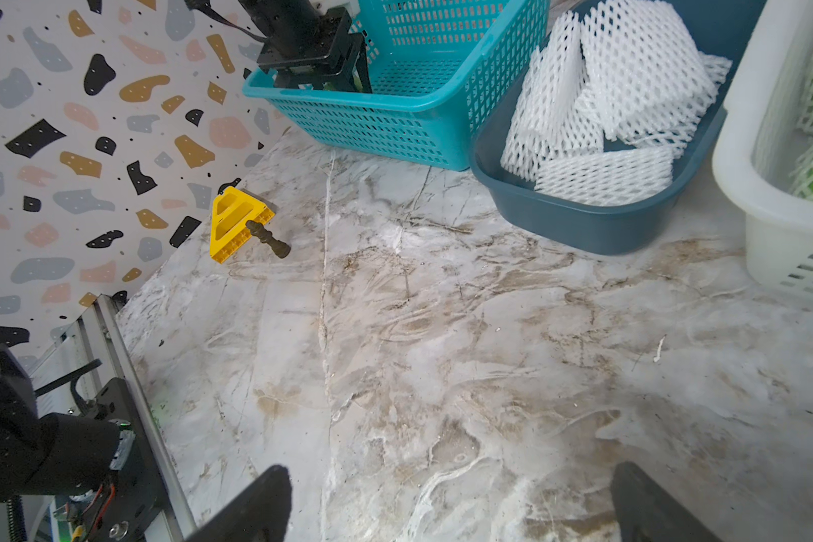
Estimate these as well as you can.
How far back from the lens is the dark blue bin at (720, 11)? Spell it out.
Twenty-eight centimetres.
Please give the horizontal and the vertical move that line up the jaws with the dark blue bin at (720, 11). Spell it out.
Right: twenty-two centimetres; up: fifteen centimetres.
